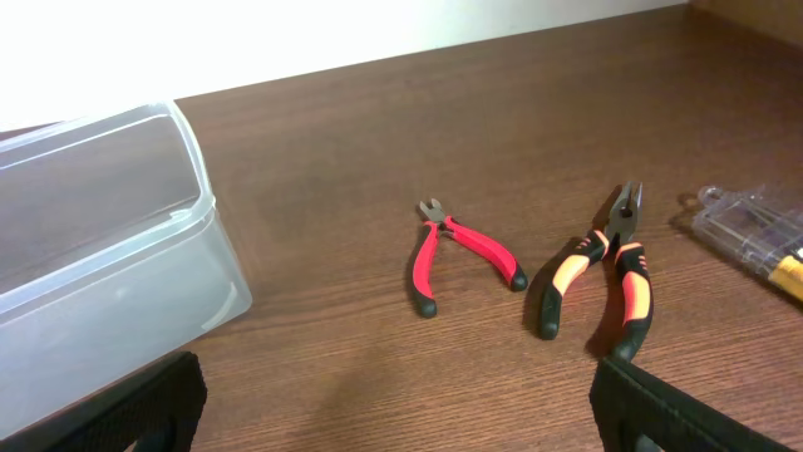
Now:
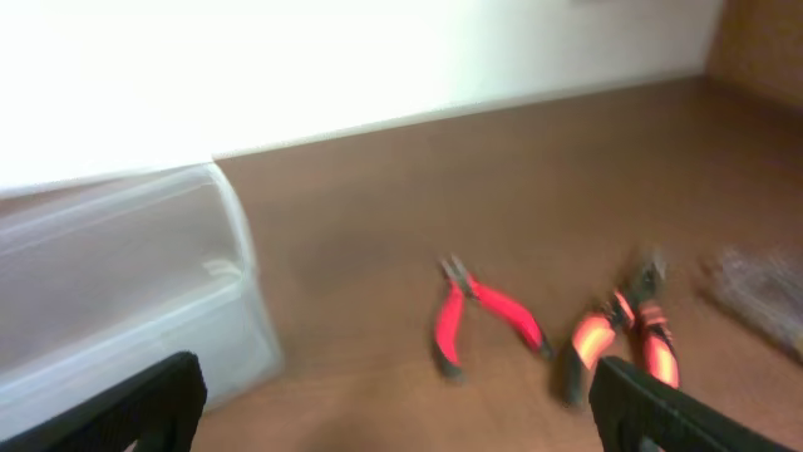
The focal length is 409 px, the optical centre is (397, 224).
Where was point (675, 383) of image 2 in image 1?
[650, 313]
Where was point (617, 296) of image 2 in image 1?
[596, 231]
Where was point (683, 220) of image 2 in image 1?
[662, 155]
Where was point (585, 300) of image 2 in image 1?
[562, 234]
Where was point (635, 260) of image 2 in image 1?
[613, 195]
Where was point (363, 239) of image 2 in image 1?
[334, 176]
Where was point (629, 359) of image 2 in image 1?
[603, 290]
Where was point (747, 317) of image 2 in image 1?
[720, 246]
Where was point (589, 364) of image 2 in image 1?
[564, 296]
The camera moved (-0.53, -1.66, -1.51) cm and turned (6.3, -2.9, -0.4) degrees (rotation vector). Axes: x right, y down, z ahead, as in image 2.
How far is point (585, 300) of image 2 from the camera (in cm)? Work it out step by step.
In image 1: (562, 234)
Lens distortion: small
Corrected for the turn = (562, 234) rotated by (-6.3, 2.9, 0.4) degrees = (588, 281)
Shift in y = 281 - 300 = -19 px
Pixels from centre = 281 - 224 = 57 px
Depth = (focal length * move down - pixels from centre * move ahead) / shift = (409 * (-1.66) - 57 * (-1.51)) / (-19) = (-678.94 - (-86.07)) / (-19) = -592.87 / (-19) = 31.2 cm
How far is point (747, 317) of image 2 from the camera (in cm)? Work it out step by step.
In image 1: (720, 246)
Lens distortion: small
Corrected for the turn = (720, 246) rotated by (-6.3, 2.9, 0.4) degrees = (759, 296)
Shift in y = 296 - 317 = -21 px
Pixels from centre = 296 - 224 = 72 px
Depth = (focal length * move down - pixels from centre * move ahead) / shift = (409 * (-1.66) - 72 * (-1.51)) / (-21) = (-678.94 - (-108.72)) / (-21) = -570.22 / (-21) = 27.2 cm
